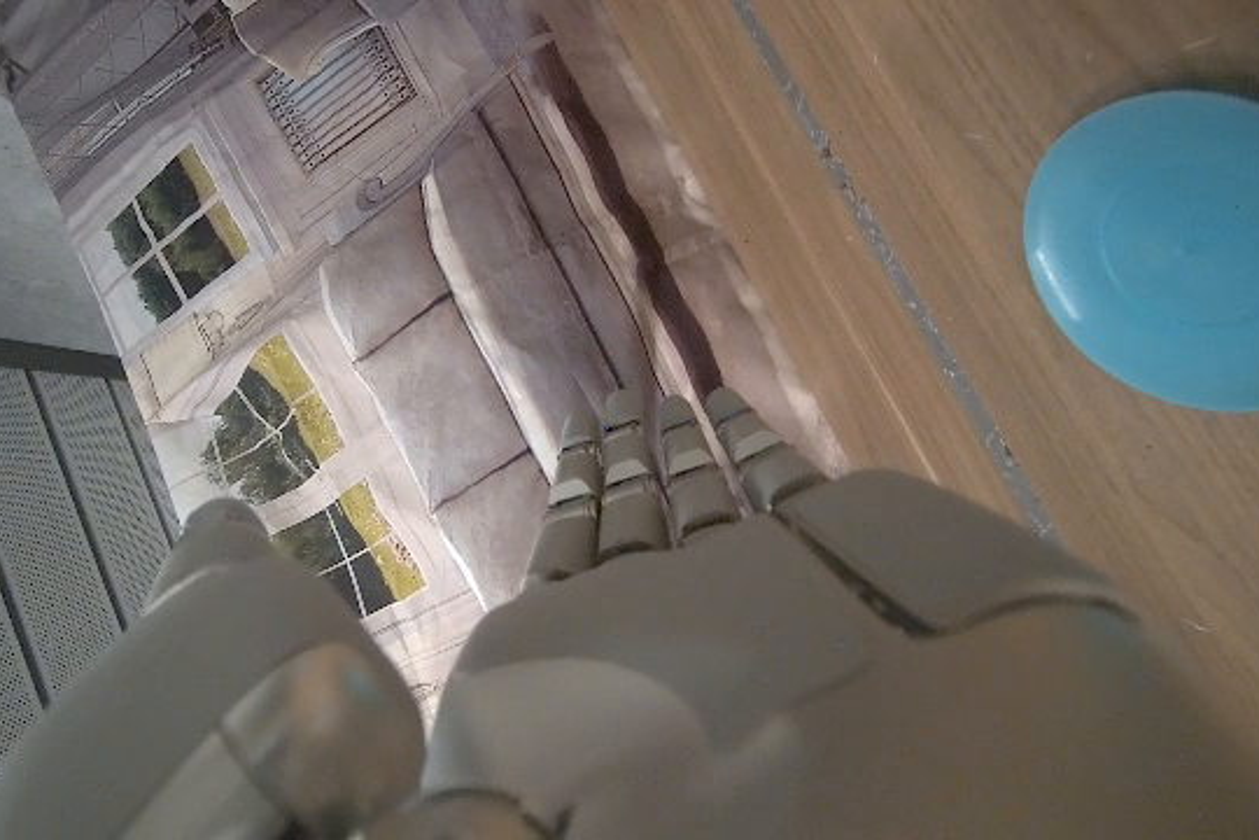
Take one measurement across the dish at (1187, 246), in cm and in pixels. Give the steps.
True size ≈ 9.6 cm
Opposite edges: (1176, 92), (1176, 402)
Size in the image = 402 − 92 = 310 px
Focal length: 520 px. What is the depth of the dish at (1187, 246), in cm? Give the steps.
Depth = focal length × true size ÷ size in the image = 520 × 9.6 ÷ 310 = 16.1 cm
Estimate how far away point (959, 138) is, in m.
0.233
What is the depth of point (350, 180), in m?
0.712
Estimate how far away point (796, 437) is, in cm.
59.5
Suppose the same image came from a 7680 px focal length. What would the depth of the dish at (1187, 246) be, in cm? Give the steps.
Depth = focal length × true size ÷ size in the image = 7680 × 9.6 ÷ 310 = 237.8 cm
